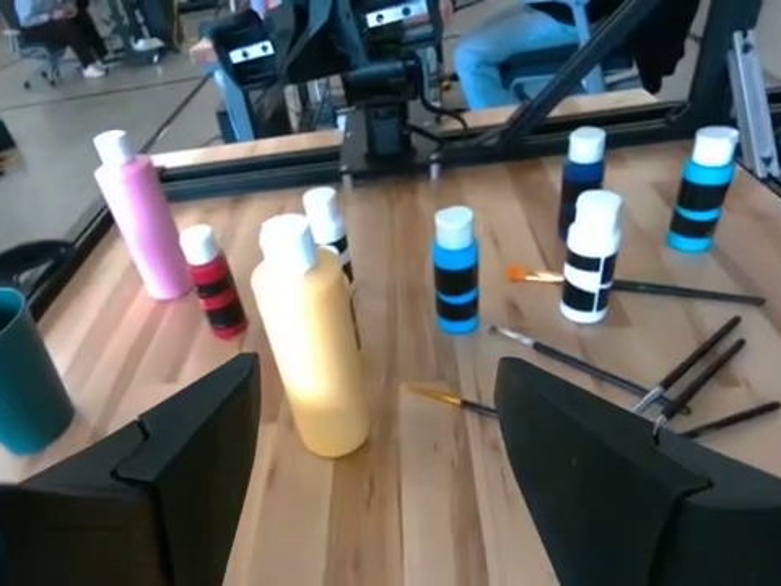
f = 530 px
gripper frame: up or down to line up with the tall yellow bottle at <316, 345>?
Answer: down
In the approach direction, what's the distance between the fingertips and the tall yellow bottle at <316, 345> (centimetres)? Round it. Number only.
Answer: 17
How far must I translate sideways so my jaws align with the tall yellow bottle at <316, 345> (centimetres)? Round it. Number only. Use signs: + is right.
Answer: -2
